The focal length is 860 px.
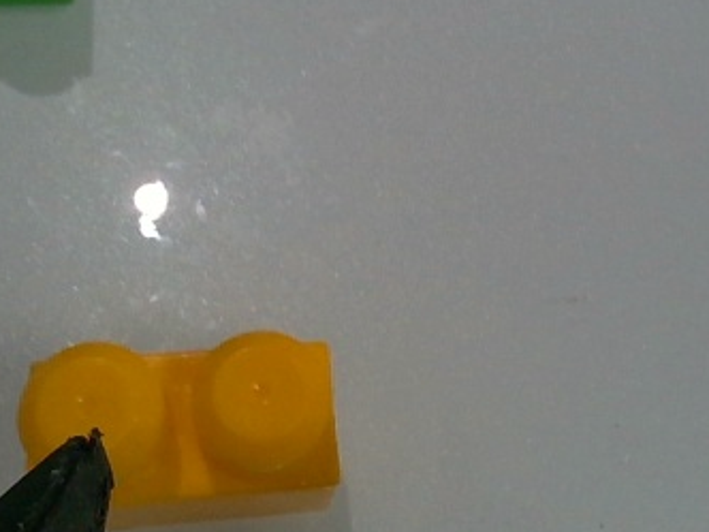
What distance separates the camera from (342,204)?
0.246 m

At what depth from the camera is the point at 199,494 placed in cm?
17.0

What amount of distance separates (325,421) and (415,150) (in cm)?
11.6

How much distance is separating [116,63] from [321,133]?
0.067 meters

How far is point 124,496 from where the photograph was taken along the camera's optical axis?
0.538 ft

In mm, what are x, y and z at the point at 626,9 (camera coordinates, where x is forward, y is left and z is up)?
(289, -93, 88)

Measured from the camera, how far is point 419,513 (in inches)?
8.43

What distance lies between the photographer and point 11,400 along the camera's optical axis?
215 millimetres

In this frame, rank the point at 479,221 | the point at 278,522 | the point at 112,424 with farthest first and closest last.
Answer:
the point at 479,221 → the point at 278,522 → the point at 112,424

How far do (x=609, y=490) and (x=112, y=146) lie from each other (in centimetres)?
16.7

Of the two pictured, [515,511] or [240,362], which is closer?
[240,362]

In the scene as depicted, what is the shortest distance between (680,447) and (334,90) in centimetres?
14.2

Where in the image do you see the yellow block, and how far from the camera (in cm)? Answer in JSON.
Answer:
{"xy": [182, 424], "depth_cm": 16.9}

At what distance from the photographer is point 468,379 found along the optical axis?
0.752 ft

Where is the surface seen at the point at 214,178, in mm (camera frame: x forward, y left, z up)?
(246, 40, 25)

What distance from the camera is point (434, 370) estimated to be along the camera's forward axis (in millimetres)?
229

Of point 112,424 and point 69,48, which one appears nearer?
point 112,424

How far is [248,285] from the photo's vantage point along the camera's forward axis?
23.3 cm
